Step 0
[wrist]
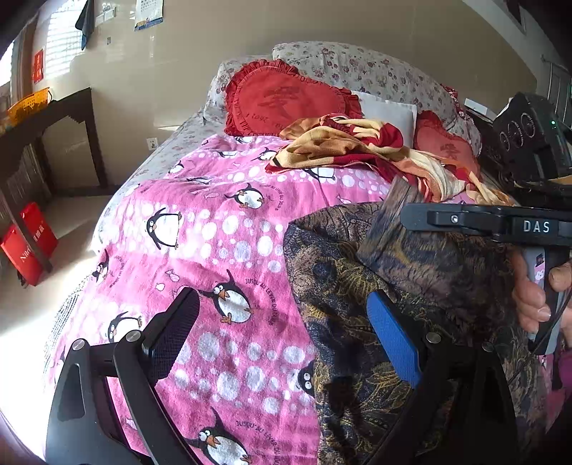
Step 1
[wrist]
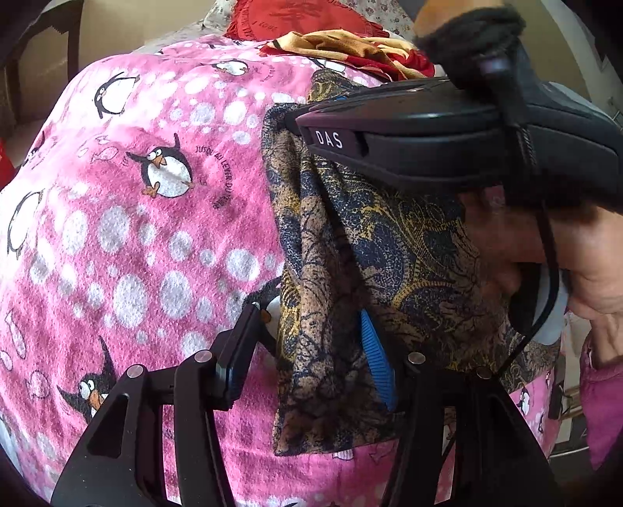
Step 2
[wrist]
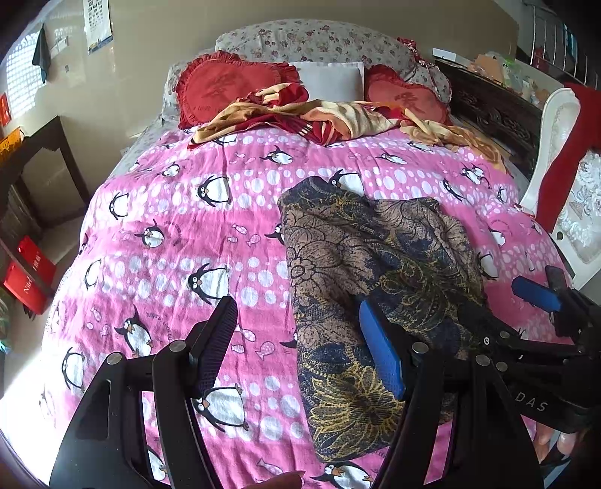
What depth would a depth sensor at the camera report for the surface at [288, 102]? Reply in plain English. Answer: The estimated depth of the surface at [288, 102] from the camera is 0.383 m.
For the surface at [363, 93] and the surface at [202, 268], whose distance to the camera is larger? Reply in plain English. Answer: Looking at the surface at [363, 93] and the surface at [202, 268], the one further back is the surface at [363, 93].
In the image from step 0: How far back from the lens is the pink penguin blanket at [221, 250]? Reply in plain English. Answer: The range from the camera to the pink penguin blanket at [221, 250] is 0.223 m.
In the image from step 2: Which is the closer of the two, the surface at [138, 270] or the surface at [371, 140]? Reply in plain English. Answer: Comparing how far the surface at [138, 270] and the surface at [371, 140] are from the camera, the nearer is the surface at [138, 270].
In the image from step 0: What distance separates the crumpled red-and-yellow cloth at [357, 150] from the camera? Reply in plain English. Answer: Relative to the camera, the crumpled red-and-yellow cloth at [357, 150] sits at a depth of 0.311 m.
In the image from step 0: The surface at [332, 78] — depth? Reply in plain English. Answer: Relative to the camera, the surface at [332, 78] sits at a depth of 0.650 m.
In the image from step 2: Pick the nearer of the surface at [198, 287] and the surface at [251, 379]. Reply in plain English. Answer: Of the surface at [198, 287] and the surface at [251, 379], the shallower in depth is the surface at [251, 379].
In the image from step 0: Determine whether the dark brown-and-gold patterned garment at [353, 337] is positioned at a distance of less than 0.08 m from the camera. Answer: no
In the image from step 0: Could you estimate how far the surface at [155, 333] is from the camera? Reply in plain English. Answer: In camera coordinates, the surface at [155, 333] has a depth of 0.069 m.
